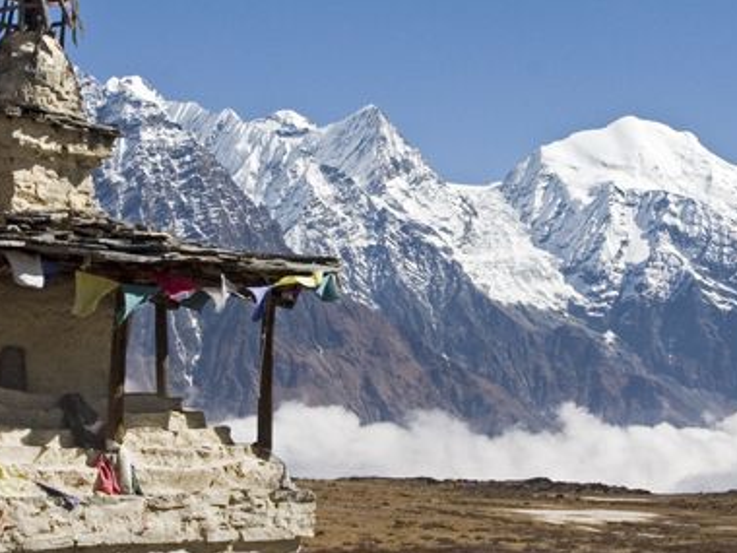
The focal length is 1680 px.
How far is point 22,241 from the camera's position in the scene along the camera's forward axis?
1774 centimetres

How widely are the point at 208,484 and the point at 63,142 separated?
4.79 m

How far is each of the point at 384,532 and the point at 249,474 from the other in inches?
1473

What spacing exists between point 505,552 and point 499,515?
2805 centimetres

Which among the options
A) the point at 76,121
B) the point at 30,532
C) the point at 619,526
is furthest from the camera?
the point at 619,526

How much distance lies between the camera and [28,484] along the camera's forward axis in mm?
18142

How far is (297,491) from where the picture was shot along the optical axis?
2020 centimetres

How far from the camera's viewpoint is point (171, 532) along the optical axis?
18830mm

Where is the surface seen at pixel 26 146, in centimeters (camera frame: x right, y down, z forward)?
(-426, -162, 2089)

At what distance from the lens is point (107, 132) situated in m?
21.7

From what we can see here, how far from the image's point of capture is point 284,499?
783 inches

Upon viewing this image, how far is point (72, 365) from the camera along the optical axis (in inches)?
788

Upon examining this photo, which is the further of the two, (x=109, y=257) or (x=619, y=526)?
(x=619, y=526)

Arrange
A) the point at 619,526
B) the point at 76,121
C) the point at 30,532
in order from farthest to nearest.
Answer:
1. the point at 619,526
2. the point at 76,121
3. the point at 30,532

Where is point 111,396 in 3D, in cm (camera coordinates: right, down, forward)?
(-291, 136, 1905)

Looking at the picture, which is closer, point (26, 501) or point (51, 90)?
point (26, 501)

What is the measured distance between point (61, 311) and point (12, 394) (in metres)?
1.31

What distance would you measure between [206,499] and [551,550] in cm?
3285

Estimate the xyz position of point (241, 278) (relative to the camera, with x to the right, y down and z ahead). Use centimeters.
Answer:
(-153, 2, 2023)

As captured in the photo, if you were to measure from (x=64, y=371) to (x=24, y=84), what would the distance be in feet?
12.6

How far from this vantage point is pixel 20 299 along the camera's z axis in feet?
64.1

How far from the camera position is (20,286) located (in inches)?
765

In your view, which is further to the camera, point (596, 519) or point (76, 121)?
point (596, 519)
